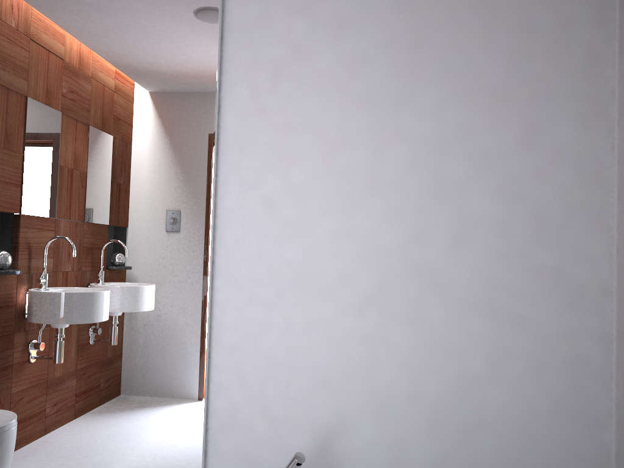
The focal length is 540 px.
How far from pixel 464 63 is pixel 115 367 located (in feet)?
4.13

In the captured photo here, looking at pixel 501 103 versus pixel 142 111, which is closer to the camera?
pixel 501 103

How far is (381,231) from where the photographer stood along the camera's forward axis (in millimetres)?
1444

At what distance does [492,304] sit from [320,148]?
612 millimetres

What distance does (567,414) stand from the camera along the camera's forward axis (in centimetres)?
137

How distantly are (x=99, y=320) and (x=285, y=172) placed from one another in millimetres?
662

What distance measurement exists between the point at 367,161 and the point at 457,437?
0.76 meters

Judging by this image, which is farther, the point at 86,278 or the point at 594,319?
the point at 86,278

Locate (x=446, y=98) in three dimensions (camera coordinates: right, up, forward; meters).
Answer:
(0.36, 0.36, 1.44)

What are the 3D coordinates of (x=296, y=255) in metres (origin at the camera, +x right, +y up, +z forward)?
(-0.04, -0.06, 1.47)

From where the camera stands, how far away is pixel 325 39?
1.49 metres

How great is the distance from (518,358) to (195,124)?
106cm

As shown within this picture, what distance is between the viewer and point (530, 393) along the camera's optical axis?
1381 mm

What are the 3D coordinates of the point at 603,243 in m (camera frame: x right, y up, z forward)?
(0.74, -0.02, 1.38)

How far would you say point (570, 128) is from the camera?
4.58ft

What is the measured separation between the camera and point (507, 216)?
4.62 feet

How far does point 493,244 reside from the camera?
141 centimetres

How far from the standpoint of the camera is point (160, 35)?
152cm

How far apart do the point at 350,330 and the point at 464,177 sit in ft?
1.66

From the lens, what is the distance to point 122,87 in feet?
5.01
